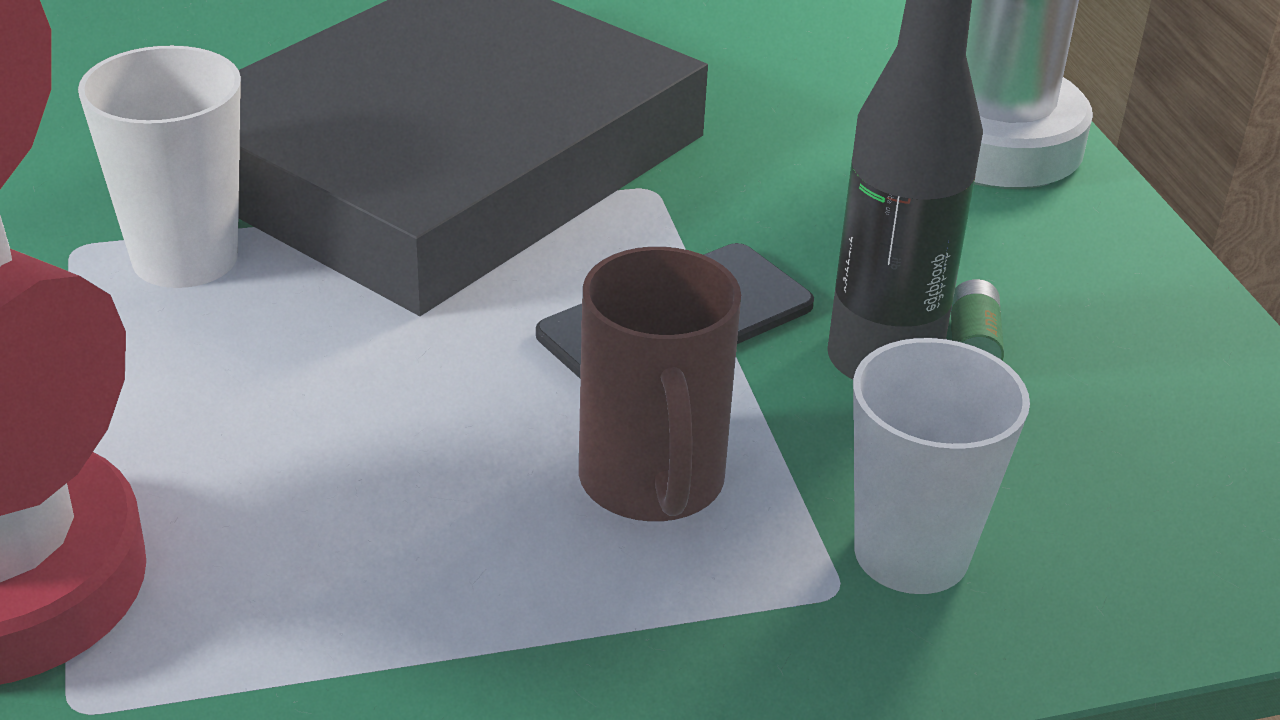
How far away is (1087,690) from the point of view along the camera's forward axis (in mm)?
753

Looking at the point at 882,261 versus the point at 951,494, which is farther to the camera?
the point at 882,261

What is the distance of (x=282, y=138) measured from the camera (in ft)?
3.226

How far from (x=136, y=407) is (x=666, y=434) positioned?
0.895ft

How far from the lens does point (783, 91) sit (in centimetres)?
115.1

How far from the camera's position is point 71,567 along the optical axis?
73.9 centimetres

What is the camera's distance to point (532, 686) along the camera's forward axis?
74.3cm

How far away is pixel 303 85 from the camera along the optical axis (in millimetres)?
1031

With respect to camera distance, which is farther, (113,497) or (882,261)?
(882,261)

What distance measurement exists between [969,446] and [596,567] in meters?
0.180

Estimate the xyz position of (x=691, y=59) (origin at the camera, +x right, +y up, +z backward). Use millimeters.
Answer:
(31, 181, -1073)

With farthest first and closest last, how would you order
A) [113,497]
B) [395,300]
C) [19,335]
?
[395,300] → [113,497] → [19,335]

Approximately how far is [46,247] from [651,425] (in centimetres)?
39.5

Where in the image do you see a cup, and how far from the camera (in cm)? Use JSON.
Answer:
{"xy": [170, 159], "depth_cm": 89.7}

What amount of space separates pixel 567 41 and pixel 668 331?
1.016ft

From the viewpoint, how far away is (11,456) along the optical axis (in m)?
0.677

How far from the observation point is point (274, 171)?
37.96 inches

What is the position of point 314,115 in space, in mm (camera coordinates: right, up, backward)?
(-184, 138, -1004)
